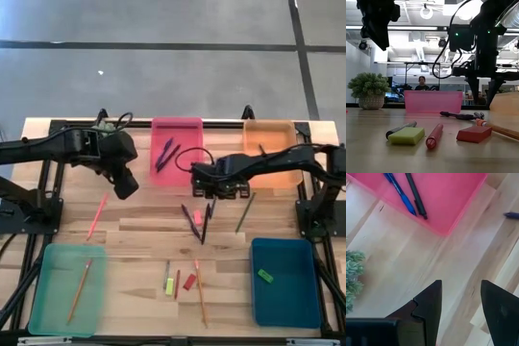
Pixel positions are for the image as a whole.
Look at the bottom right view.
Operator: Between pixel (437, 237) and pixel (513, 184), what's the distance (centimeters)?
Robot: 19 cm
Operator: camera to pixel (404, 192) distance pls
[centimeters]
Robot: 31 cm
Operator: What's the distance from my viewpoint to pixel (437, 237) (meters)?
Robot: 0.30 m
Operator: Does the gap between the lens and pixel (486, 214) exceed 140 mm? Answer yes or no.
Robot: yes
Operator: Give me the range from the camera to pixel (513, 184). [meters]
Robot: 0.30 m
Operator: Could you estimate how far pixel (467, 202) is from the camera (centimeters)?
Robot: 30 cm
